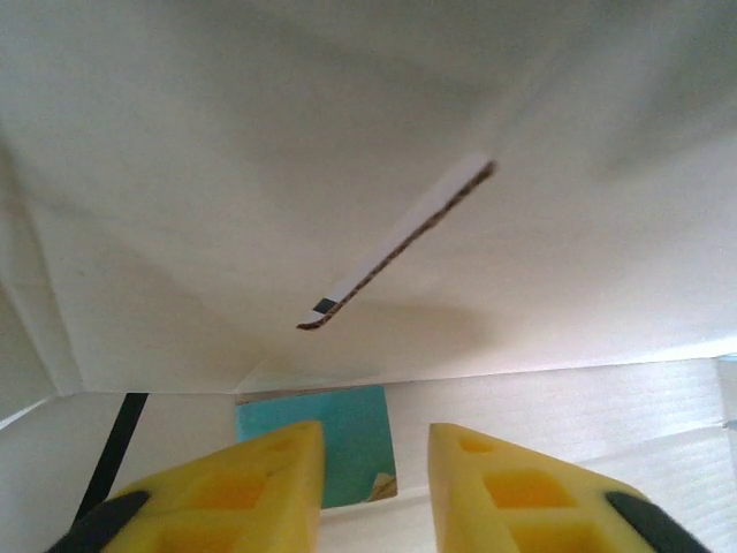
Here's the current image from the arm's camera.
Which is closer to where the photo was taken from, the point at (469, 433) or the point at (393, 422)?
The point at (469, 433), by the look of it.
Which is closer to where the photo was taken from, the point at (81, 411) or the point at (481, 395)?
The point at (81, 411), by the look of it.
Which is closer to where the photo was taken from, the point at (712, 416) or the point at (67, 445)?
The point at (67, 445), by the look of it.
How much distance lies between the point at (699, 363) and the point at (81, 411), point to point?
My estimate is 8.4 inches.
